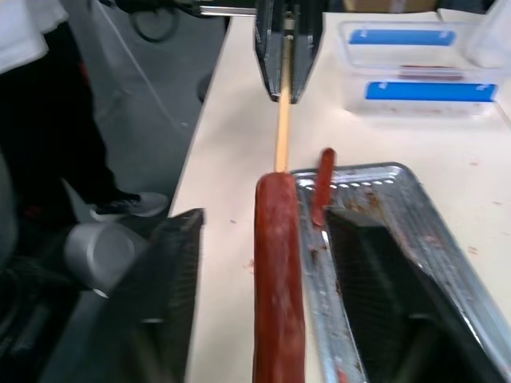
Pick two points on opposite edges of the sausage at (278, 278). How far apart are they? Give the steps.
Physical size ≈ 1.4 cm
Endpoints: (255, 278), (300, 278)
Size in pixels = 300 - 255 = 45 px
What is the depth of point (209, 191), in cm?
33.2
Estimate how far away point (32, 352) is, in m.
0.31
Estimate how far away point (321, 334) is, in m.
0.23
